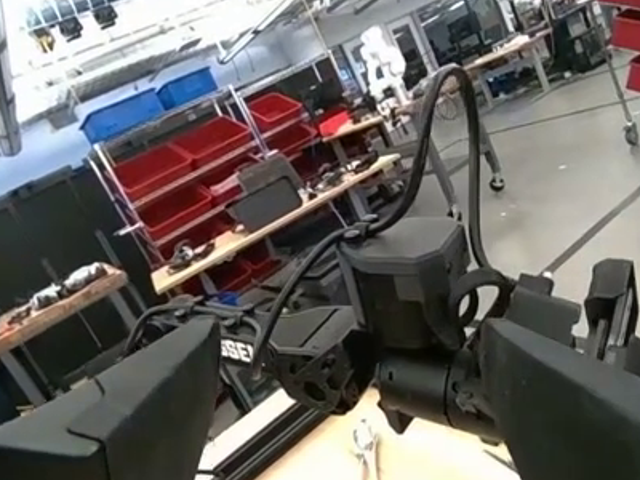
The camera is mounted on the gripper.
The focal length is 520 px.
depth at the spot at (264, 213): 3.25 m
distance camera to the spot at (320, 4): 5.00 m
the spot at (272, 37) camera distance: 4.91 m
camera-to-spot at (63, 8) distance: 3.94 m
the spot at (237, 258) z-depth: 3.51 m
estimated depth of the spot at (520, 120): 5.51 m
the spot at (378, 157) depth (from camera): 3.63 m
